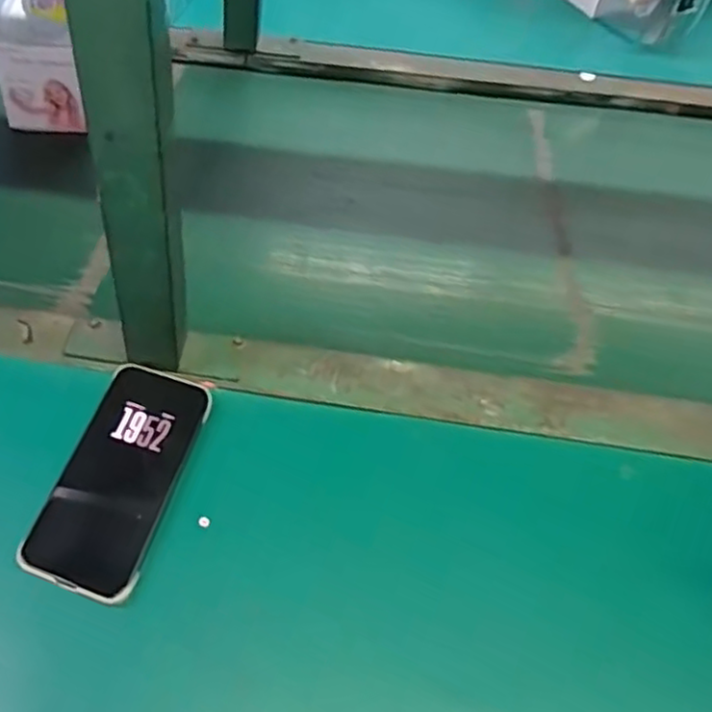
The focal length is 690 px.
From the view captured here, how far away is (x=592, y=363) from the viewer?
59.6 centimetres

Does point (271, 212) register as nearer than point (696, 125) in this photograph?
Yes

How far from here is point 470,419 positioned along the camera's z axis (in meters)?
0.533

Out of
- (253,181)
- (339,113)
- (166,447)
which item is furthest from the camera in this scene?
(339,113)

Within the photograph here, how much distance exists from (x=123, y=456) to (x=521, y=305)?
35.4 centimetres

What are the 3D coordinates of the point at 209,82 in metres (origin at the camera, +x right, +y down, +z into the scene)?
(-0.182, -0.338, 0.805)

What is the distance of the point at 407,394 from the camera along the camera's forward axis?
54.0 cm

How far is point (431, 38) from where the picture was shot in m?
0.951

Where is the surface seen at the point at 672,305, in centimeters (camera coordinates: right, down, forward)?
(26.0, -4.7, 65.0)

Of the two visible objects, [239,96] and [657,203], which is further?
[657,203]

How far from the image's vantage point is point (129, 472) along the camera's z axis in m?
0.457

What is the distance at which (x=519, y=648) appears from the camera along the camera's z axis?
0.560 meters

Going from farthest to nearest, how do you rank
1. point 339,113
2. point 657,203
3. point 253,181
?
point 657,203
point 339,113
point 253,181

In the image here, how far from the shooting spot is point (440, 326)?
2.034 ft

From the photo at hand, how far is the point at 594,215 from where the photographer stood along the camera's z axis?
0.898m

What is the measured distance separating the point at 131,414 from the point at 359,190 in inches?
16.10

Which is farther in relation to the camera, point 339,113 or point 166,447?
point 339,113

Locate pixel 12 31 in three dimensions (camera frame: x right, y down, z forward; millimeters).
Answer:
(-330, -313, 592)

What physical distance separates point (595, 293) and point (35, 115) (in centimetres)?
55.7

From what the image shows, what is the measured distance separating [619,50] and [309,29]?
1.326 ft

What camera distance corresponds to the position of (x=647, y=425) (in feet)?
1.849

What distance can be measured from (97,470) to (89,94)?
0.826ft

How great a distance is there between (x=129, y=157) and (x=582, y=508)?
0.402 metres
